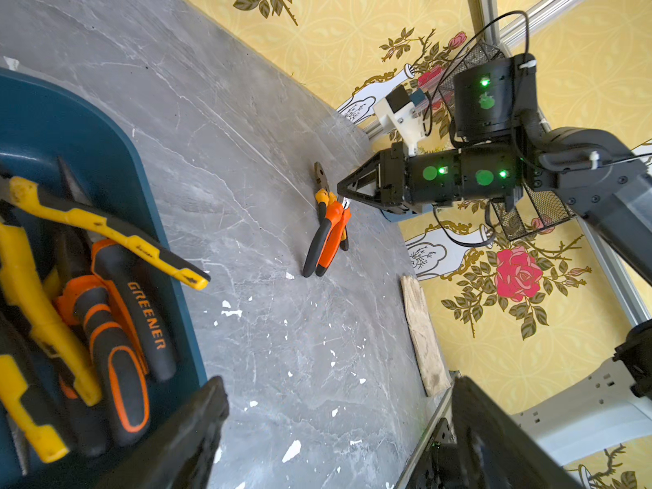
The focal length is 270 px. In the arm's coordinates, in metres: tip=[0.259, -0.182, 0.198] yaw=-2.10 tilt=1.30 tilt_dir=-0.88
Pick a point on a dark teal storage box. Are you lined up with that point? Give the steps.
Dark teal storage box: at (30, 123)
Going straight down, the gripper lands at: (123, 427)
Gap right in the picture ≈ -0.133 m
Gap up in the picture ≈ 0.149 m
Picture right, in the arm's axes = (cos(yaw), sin(yaw)) = (cos(-2.10), sin(-2.10)) = (-0.505, -0.863)
Picture up, in the arm's axes = (-sin(yaw), cos(yaw)) = (0.863, -0.505)
Move = gap right × picture right + gap up × picture up = -0.133 × (-0.505, -0.863) + 0.149 × (0.863, -0.505) = (0.196, 0.040) m
Goal = tip + move = (0.259, -0.182) + (0.196, 0.040) = (0.455, -0.142) m
Distance to move = √(0.196² + 0.040²) = 0.200 m
Lined up (within 0.02 m)? 0.200 ≥ 0.02, so no
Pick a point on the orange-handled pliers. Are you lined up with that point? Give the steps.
Orange-handled pliers: at (327, 240)
Going straight down, the gripper lands at: (123, 427)
Gap right in the picture ≈ 0.161 m
Gap up in the picture ≈ 0.228 m
Picture right, in the arm's axes = (cos(yaw), sin(yaw)) = (cos(-2.10), sin(-2.10)) = (-0.505, -0.863)
Picture up, in the arm's axes = (-sin(yaw), cos(yaw)) = (0.863, -0.505)
Move = gap right × picture right + gap up × picture up = 0.161 × (-0.505, -0.863) + 0.228 × (0.863, -0.505) = (0.115, -0.254) m
Goal = tip + move = (0.259, -0.182) + (0.115, -0.254) = (0.374, -0.436) m
Distance to move = √(0.115² + (-0.254)²) = 0.279 m
Lined up (within 0.02 m)? 0.279 ≥ 0.02, so no
